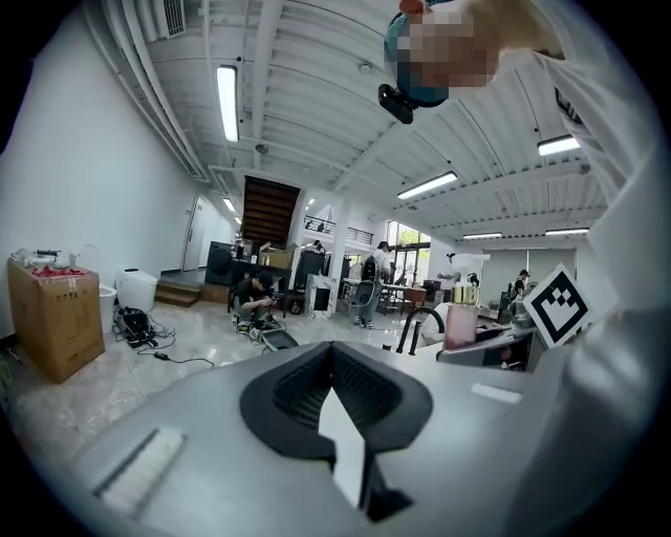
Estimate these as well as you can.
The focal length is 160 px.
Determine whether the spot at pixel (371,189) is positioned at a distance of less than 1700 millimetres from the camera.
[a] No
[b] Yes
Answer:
[a] No
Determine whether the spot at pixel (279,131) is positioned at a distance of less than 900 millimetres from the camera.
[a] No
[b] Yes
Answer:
[a] No
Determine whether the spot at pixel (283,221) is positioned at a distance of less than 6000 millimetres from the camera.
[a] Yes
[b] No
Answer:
[a] Yes
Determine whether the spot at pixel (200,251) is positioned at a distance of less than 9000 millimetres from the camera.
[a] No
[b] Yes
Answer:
[b] Yes
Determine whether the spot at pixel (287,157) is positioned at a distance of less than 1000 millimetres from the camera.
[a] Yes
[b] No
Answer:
[b] No
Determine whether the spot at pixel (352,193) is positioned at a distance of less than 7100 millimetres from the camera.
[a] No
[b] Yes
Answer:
[b] Yes
